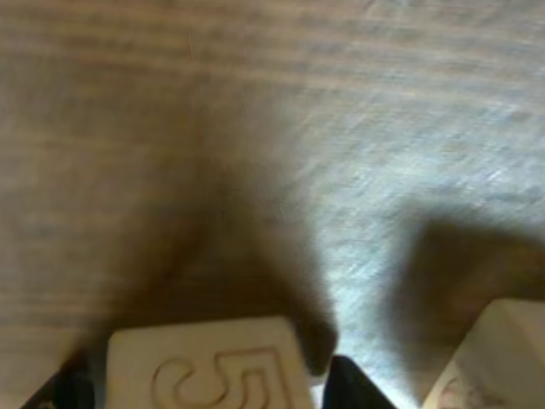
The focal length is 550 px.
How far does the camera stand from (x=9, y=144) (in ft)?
0.224

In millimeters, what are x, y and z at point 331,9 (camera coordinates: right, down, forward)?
(7, -24, 69)

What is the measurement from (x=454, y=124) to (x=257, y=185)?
29mm

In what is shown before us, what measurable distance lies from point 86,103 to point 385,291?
57mm

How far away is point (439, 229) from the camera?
90mm

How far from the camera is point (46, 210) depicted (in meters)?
0.074

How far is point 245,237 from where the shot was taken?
8.3 centimetres

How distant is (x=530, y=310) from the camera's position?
0.322 ft

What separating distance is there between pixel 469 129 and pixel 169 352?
0.055m

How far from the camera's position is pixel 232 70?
0.070 m

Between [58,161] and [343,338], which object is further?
[343,338]

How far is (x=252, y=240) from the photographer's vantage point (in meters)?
0.084

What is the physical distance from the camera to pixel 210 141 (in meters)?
0.074

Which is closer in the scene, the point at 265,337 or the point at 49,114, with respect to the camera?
the point at 49,114

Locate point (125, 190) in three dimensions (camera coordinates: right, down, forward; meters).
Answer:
(-0.021, -0.002, 0.075)

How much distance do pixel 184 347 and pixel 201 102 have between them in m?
0.038

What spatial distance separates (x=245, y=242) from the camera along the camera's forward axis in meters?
0.084

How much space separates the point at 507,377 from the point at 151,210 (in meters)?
0.063

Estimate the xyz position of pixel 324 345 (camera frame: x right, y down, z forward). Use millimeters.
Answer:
(9, 25, 99)

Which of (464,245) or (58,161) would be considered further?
(464,245)

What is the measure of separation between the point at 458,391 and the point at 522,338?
1.7 cm
